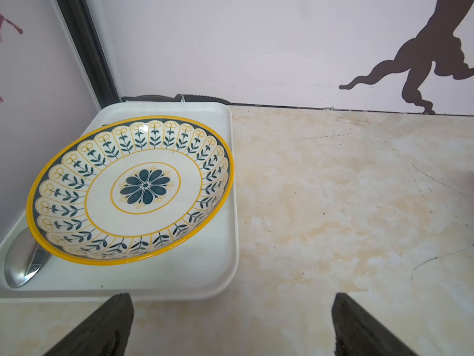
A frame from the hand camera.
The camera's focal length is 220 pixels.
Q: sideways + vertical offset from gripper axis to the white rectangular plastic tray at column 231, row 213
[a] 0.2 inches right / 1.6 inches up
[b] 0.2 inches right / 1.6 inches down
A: [b]
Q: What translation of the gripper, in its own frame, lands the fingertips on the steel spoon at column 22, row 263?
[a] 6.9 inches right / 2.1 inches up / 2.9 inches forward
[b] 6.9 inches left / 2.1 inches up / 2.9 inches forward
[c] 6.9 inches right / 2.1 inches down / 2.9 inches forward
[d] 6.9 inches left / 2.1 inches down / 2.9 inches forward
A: [d]
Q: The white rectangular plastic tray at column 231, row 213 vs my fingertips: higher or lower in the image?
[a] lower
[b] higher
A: [b]
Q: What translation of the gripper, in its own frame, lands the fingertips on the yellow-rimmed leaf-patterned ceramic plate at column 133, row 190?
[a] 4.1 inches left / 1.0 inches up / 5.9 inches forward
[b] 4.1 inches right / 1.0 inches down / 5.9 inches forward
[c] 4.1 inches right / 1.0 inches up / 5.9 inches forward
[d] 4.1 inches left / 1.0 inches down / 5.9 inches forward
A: [d]
